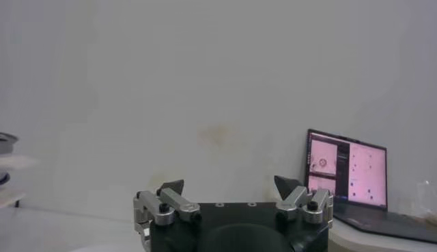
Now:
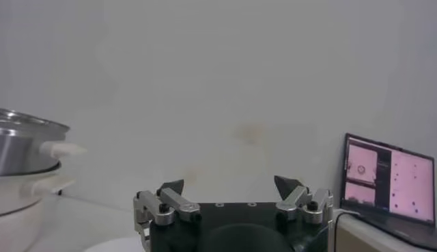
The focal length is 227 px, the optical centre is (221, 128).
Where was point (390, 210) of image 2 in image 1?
[349, 198]
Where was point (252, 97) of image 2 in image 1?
[217, 97]
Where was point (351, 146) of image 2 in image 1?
[313, 141]
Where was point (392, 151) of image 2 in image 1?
[351, 144]
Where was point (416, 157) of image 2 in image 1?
[371, 148]
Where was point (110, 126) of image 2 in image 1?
[72, 131]
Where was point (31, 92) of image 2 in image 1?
out of view
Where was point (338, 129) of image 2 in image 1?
[301, 126]
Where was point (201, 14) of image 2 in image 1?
[163, 14]
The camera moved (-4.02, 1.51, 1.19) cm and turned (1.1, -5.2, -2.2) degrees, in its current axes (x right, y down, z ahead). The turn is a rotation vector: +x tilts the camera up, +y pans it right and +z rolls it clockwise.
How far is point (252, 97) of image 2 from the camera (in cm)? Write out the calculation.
Same point in image 1: (217, 97)
Lens distortion: small
Corrected for the turn = (217, 97) rotated by (-1.1, 5.2, 2.2) degrees = (239, 102)
Disparity in x = 239 - 252 = -13 px
Pixels from centre = 239 - 221 = 18 px
Depth = (focal length * move right - pixels from centre * move ahead) / disparity = (227 * (-4.02) - 18 * 1.19) / (-13) = (-912.54 - 21.42) / (-13) = -933.96 / (-13) = 71.8 cm
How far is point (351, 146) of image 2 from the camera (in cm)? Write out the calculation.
Same point in image 1: (313, 141)
Lens distortion: small
Corrected for the turn = (313, 141) rotated by (-1.1, 5.2, 2.2) degrees = (337, 150)
Disparity in x = 337 - 351 = -14 px
Pixels from centre = 337 - 221 = 116 px
Depth = (focal length * move right - pixels from centre * move ahead) / disparity = (227 * (-4.02) - 116 * 1.19) / (-14) = (-912.54 - 138.04) / (-14) = -1050.58 / (-14) = 75.0 cm
